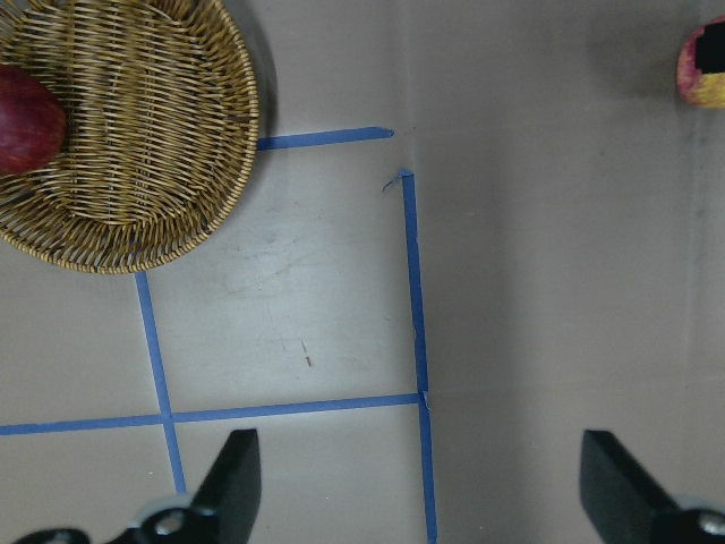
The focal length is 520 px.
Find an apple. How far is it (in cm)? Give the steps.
Location: (31, 113)
Endpoints: (32, 77), (32, 170)
Size in pixels = 170 - 77 = 93 px
True size ~ 6.7 cm
Distance from the camera = focal length * true size / size in pixels = 520 * 6.7 / 93 = 37.5 cm
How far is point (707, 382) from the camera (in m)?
0.478
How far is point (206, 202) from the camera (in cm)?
42.3
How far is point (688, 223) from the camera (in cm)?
44.6
